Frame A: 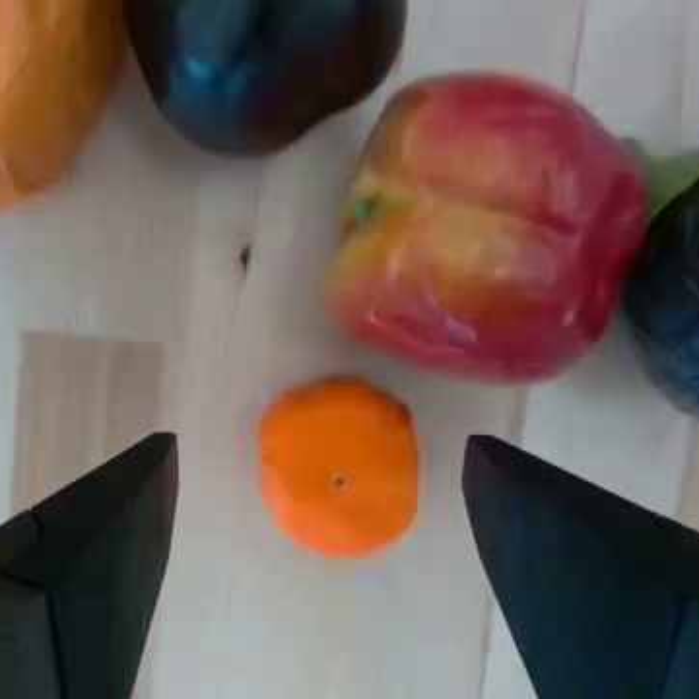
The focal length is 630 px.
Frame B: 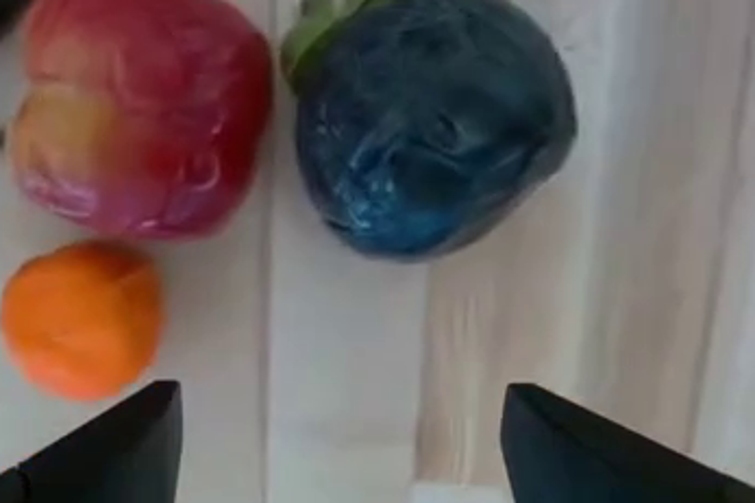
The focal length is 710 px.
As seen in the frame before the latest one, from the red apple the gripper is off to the left.
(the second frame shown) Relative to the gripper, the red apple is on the left.
